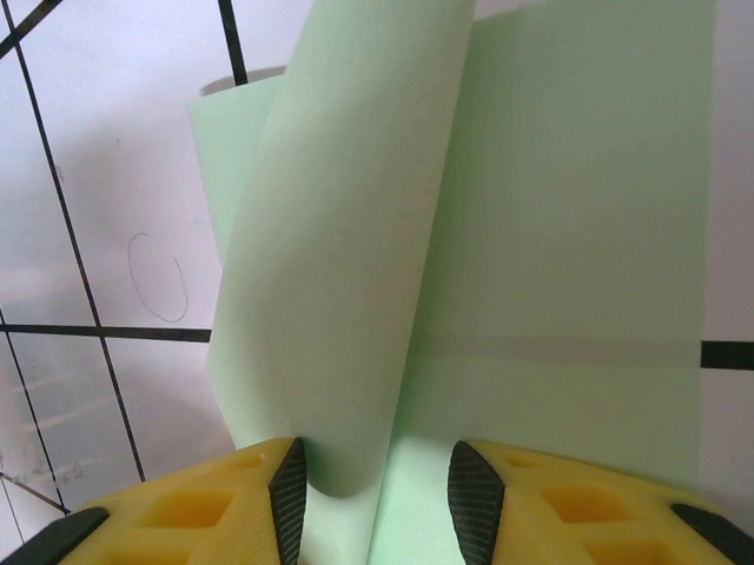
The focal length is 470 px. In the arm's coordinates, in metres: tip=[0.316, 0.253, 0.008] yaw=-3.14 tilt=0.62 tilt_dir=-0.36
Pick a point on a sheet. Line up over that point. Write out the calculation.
Sheet: at (330, 294)
Where the gripper would land: (401, 445)
Gap right in the image ≈ -0.015 m
Gap up in the image ≈ 0.032 m
Image right, in the arm's axes = (cos(yaw), sin(yaw)) = (cos(-3.14), sin(-3.14)) = (-1.000, -0.002)
Image up, in the arm's axes = (-sin(yaw), cos(yaw)) = (0.002, -1.000)
Move = gap right · image right + gap up · image up = -0.015 · (-1.000, -0.002) + 0.032 · (0.002, -1.000) = (0.015, -0.032) m
Target = tip + move = (0.316, 0.253) + (0.015, -0.032) = (0.331, 0.221) m
Distance to move = √(0.015² + (-0.032)²) = 0.035 m
Already lined up (within 0.02 m)? 0.035 ≥ 0.02, so no
